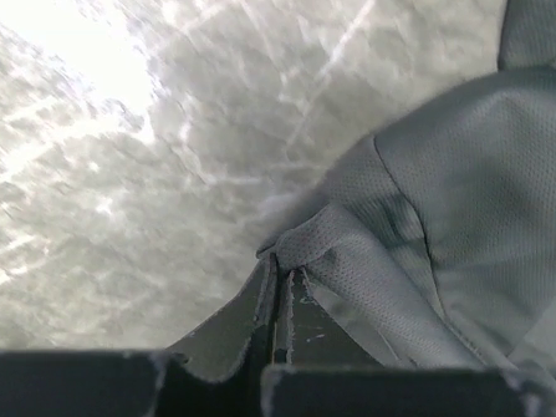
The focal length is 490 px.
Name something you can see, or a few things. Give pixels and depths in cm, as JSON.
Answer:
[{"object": "cloth", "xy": [491, 197], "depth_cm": 16.8}]

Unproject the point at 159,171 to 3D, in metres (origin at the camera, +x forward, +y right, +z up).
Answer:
(0.163, -0.039, 0.012)

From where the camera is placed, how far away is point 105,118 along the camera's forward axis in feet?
0.51

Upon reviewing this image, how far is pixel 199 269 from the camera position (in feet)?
0.59

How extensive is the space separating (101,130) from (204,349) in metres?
0.10

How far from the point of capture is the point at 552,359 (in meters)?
0.22

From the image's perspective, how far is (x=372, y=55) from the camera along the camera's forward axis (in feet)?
0.51

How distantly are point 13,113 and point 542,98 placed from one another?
167mm

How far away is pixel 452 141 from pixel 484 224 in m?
0.04

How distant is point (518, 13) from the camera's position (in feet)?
0.50

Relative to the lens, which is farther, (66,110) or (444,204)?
(444,204)

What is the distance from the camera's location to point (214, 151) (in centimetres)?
16.3

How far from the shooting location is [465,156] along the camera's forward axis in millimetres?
164

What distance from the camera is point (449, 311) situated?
19.6cm

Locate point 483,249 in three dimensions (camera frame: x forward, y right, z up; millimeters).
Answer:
(178, 77, -15)

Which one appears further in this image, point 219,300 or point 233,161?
point 219,300

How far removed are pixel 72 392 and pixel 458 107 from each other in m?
0.15
